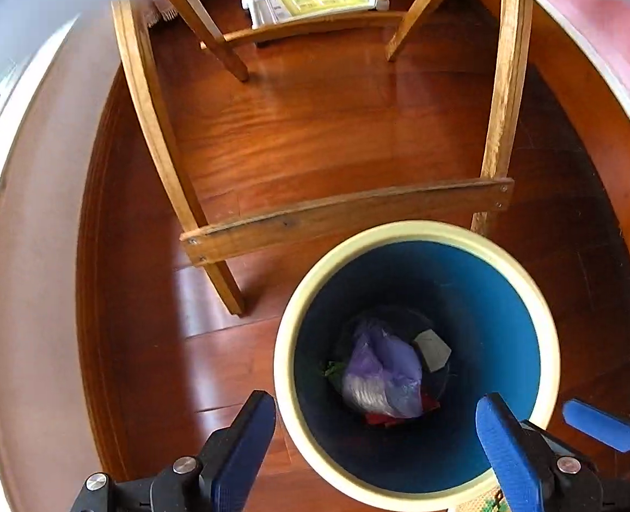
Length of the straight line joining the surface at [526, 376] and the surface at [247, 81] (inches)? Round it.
30 inches
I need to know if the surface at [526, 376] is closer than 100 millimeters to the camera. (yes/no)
no
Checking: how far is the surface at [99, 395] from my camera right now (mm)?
456 millimeters
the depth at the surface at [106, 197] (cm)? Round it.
61 centimeters
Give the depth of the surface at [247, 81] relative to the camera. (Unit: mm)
678 millimeters
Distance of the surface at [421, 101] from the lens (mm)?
622 millimeters
